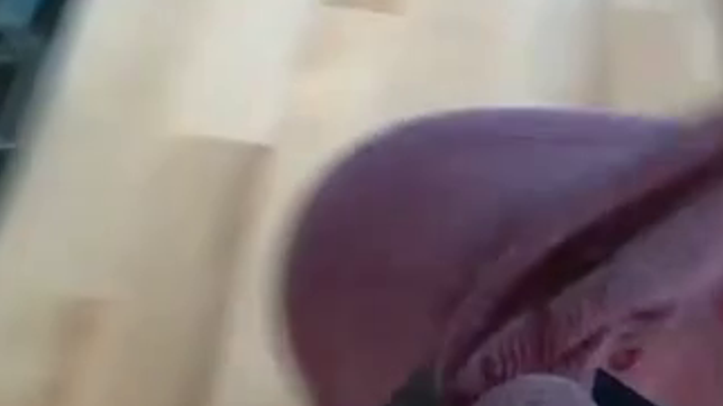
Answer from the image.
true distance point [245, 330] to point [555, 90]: 0.154 m.
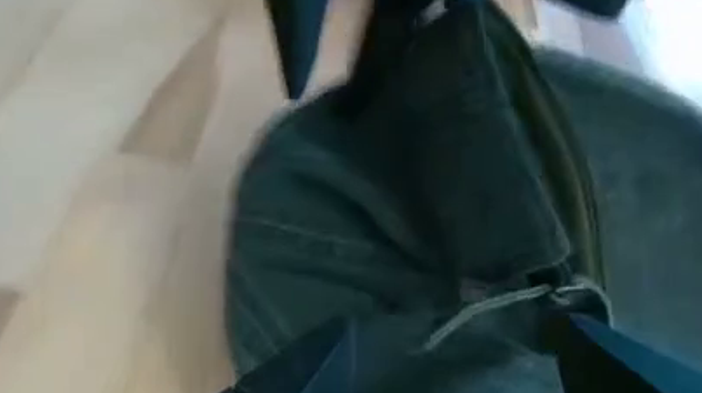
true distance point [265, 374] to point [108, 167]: 0.195 m.
